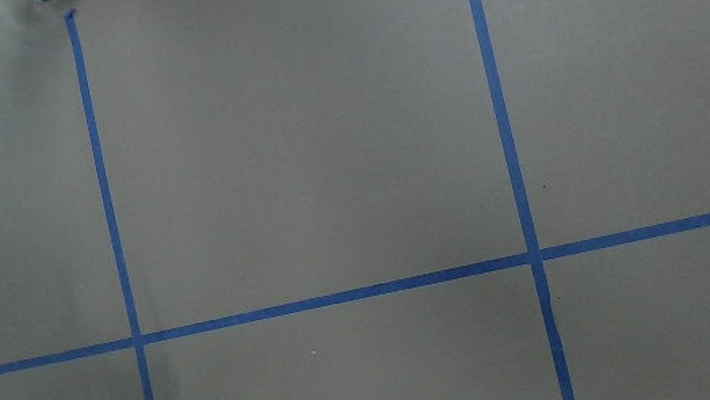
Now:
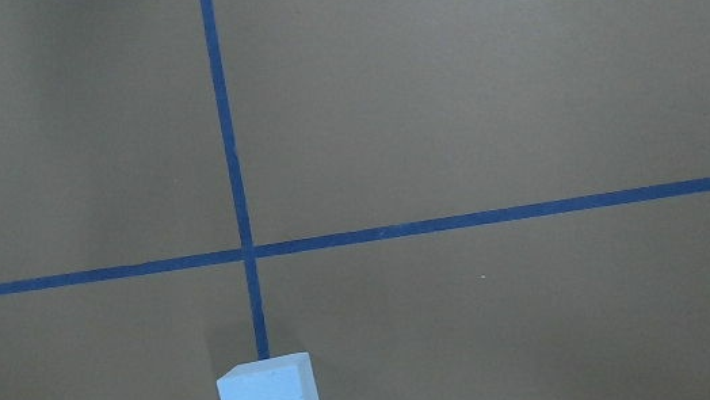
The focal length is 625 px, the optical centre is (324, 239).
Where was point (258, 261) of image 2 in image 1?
[145, 347]
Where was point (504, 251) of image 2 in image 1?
[330, 330]
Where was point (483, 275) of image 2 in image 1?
[315, 351]
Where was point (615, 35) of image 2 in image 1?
[404, 149]
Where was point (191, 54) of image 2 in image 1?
[87, 185]
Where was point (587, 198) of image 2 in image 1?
[391, 284]
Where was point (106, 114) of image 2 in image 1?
[29, 236]
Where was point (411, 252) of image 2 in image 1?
[258, 334]
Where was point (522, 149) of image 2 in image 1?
[338, 246]
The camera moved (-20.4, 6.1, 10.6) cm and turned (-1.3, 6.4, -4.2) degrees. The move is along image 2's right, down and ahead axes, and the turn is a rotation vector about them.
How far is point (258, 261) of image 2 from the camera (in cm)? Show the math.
Same point in image 1: (145, 347)
Lens distortion: small
Without the rotation = (145, 347) rotated by (1.3, -6.4, 4.2) degrees = (60, 320)
Disparity in x = 60 - 258 = -198 px
Pixels from centre = 60 - 324 = -264 px
Depth = (focal length × move right - pixels from centre × move ahead) / disparity = (625 × (-20.4) - (-264) × 10.6) / (-198) = (-12750 - (-2798.4)) / (-198) = -9951.6 / (-198) = 50.3 cm
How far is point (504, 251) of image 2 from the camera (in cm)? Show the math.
Same point in image 1: (330, 330)
Lens distortion: small
Without the rotation = (330, 330) rotated by (1.3, -6.4, 4.2) degrees = (254, 314)
Disparity in x = 254 - 504 = -250 px
Pixels from centre = 254 - 324 = -70 px
Depth = (focal length × move right - pixels from centre × move ahead) / disparity = (625 × (-20.4) - (-70) × 10.6) / (-250) = (-12750 - (-742)) / (-250) = -12008 / (-250) = 48.0 cm
